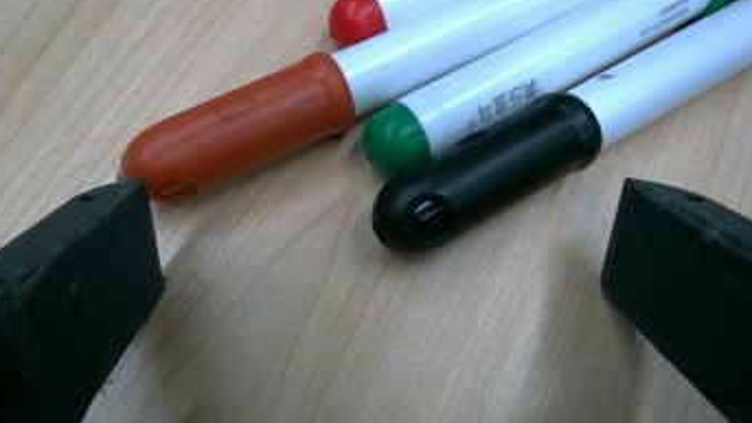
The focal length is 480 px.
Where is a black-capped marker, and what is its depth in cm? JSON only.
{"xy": [494, 165], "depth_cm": 8.8}
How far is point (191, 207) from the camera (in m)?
0.102
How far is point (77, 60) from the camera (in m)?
0.117
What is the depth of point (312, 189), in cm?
10.4
